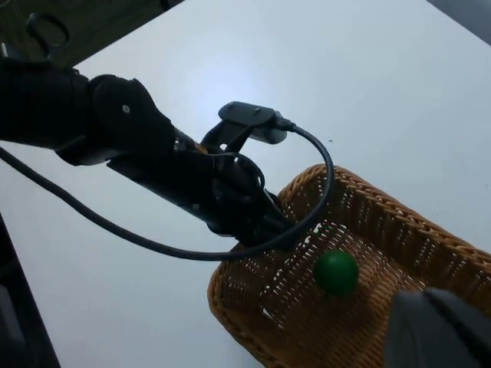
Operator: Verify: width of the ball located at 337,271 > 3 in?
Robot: No.
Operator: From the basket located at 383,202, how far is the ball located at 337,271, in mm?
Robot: About 85 mm.
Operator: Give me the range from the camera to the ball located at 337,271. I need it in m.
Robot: About 0.483 m.
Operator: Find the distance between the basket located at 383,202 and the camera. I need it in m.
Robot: About 0.473 m.
